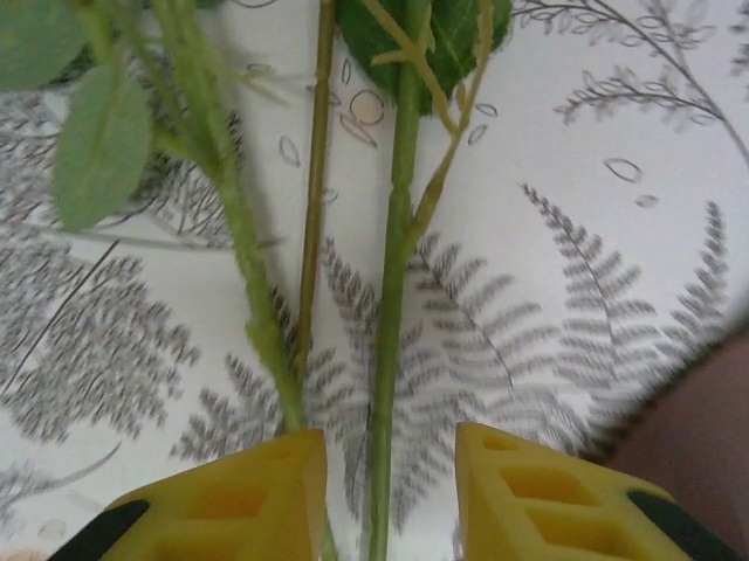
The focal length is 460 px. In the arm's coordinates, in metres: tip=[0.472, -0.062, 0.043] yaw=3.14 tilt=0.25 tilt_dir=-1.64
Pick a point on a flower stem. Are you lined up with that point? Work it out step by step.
Flower stem: at (389, 368)
Spot straight below the gripper: (385, 399)
Error right in the image ≈ 0.001 m
Error up in the image ≈ 0.009 m
Image right, in the arm's axes = (cos(yaw), sin(yaw)) = (cos(3.14), sin(3.14)) = (-1.000, 0.002)
Image up, in the arm's axes = (-sin(yaw), cos(yaw)) = (-0.002, -1.000)
Move = error right × image right + error up × image up = 0.001 × (-1.000, 0.002) + 0.009 × (-0.002, -1.000) = (-0.001, -0.009) m
Goal = tip + move = (0.472, -0.062) + (-0.001, -0.009) = (0.471, -0.071) m
Length of the move = √((-0.001)² + (-0.009)²) = 0.009 m
Lined up (within 0.02 m)? 0.009 < 0.02, so yes
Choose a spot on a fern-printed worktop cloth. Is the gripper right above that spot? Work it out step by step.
Fern-printed worktop cloth: at (578, 268)
Spot straight below the gripper: (385, 399)
Error right in the image ≈ 0.046 m
Error up in the image ≈ 0.033 m
Image right, in the arm's axes = (cos(yaw), sin(yaw)) = (cos(3.14), sin(3.14)) = (-1.000, 0.002)
Image up, in the arm's axes = (-sin(yaw), cos(yaw)) = (-0.002, -1.000)
Move = error right × image right + error up × image up = 0.046 × (-1.000, 0.002) + 0.033 × (-0.002, -1.000) = (-0.046, -0.033) m
Goal = tip + move = (0.472, -0.062) + (-0.046, -0.033) = (0.426, -0.095) m
Length of the move = √((-0.046)² + (-0.033)²) = 0.057 m
Lined up (within 0.02 m)? 0.057 ≥ 0.02, so no
